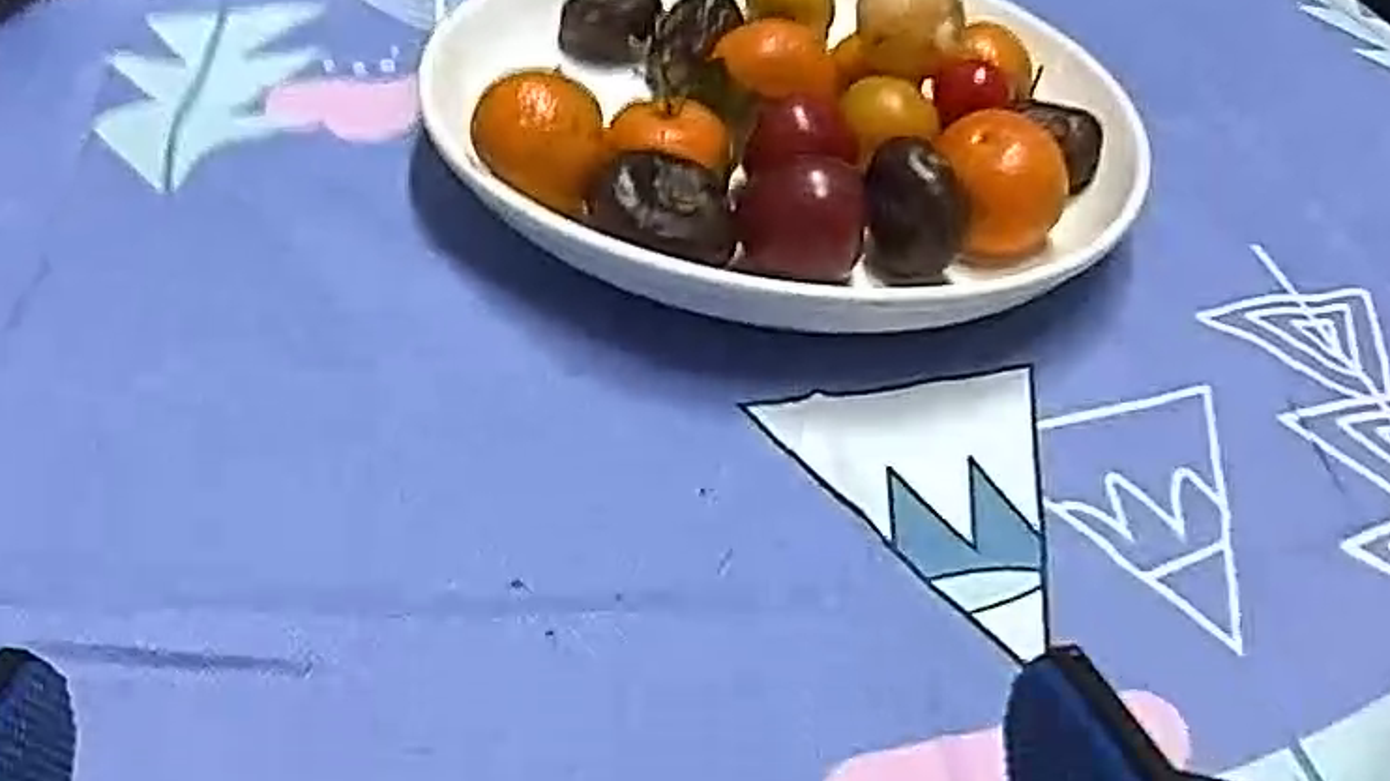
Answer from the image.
**Question:** If this shot were printed on clear film and looked at from the back, would the orange fruit at pixel (536, 128) appear on the right or left of the red fruit at pixel (808, 205)?
**Answer:** right

**Question:** If the red fruit at pixel (808, 205) and the orange fruit at pixel (536, 128) were both pushed rightward across the camera's view, which of the orange fruit at pixel (536, 128) or the red fruit at pixel (808, 205) would be in the lead?
**Answer:** the red fruit

